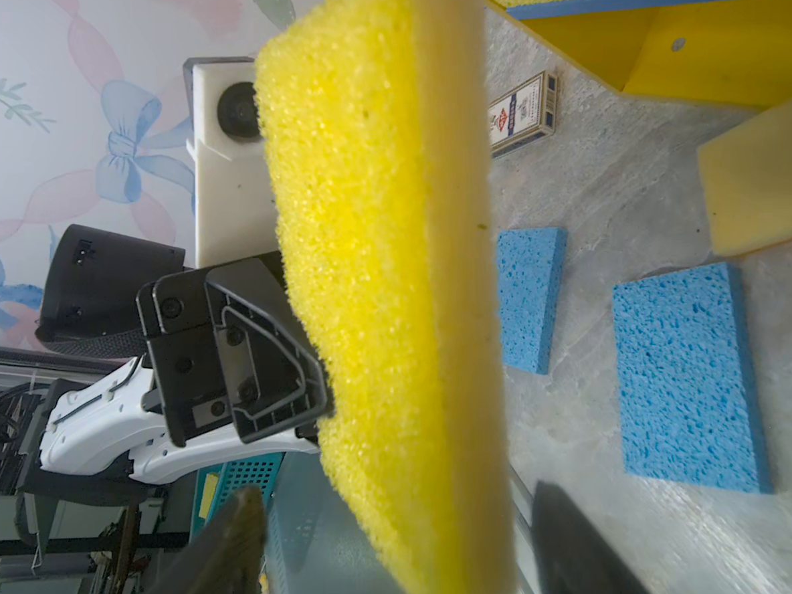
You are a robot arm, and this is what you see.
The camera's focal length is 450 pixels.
(1) Which way must the pale yellow sponge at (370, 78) move to reach the small printed box at (521, 114), left or right?
Solution: right
(2) So to get the small printed box at (521, 114) to the pale yellow sponge, are we moving it closer to the camera or farther from the camera?
Solution: closer
